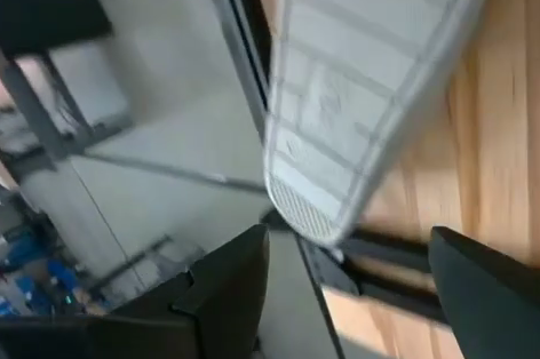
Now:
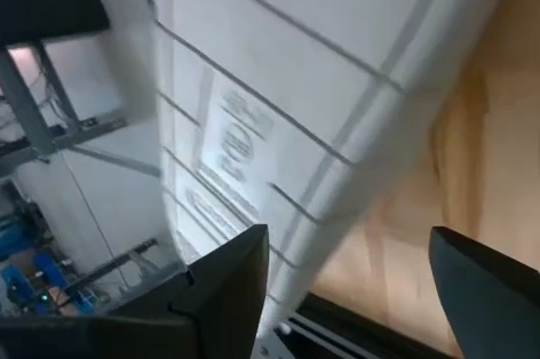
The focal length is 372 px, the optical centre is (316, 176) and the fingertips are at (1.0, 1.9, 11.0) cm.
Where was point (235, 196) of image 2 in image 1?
[325, 137]
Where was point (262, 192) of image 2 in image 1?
[345, 132]
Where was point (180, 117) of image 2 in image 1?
[286, 93]
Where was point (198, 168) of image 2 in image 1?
[299, 123]
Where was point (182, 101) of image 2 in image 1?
[292, 81]
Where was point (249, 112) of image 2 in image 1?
[338, 84]
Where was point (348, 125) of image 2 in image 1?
[404, 84]
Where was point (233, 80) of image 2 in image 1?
[327, 66]
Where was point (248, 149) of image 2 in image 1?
[338, 106]
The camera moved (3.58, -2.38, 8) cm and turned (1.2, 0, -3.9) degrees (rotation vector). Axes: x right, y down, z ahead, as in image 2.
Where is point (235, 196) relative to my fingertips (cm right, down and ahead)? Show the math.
In image 1: (325, 137)
Lens distortion: small
Corrected for the turn = (325, 137) rotated by (-1.2, 0, 3.9) degrees = (327, 146)
Parallax in x = 327 - 235 = 92 px
Pixels from centre = 327 - 316 = 11 px
Depth = (focal length · move right - pixels from centre · move ahead) / parallax = (372 · 3.58 - 11 · 8) / 92 = (1331.76 - 88) / 92 = 1243.76 / 92 = 13.5 cm
Right of the camera = (x - centre x) · depth / focal length = (235 - 316) · 13.5 / 372 = -2.9 cm
Down from the camera = (y - centre y) · depth / focal length = (196 - 176) · 13.5 / 372 = 0.7 cm
From the fingertips = (right, down, depth) - fingertips = (-2.9, 0.7, 13.5) - (1.0, 1.9, 11.0) = (-3.9, -1.2, 2.5) cm
Between the fingers? no
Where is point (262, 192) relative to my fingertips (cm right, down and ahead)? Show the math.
In image 1: (345, 132)
Lens distortion: small
Corrected for the turn = (345, 132) rotated by (-1.2, 0, 3.9) degrees = (348, 142)
Parallax in x = 348 - 262 = 86 px
Pixels from centre = 348 - 316 = 32 px
Depth = (focal length · move right - pixels from centre · move ahead) / parallax = (372 · 3.58 - 32 · 8) / 86 = (1331.76 - 256) / 86 = 1075.76 / 86 = 12.5 cm
Right of the camera = (x - centre x) · depth / focal length = (262 - 316) · 12.5 / 372 = -1.8 cm
Down from the camera = (y - centre y) · depth / focal length = (192 - 176) · 12.5 / 372 = 0.5 cm
From the fingertips = (right, down, depth) - fingertips = (-1.8, 0.5, 12.5) - (1.0, 1.9, 11.0) = (-2.8, -1.4, 1.5) cm
Between the fingers? no
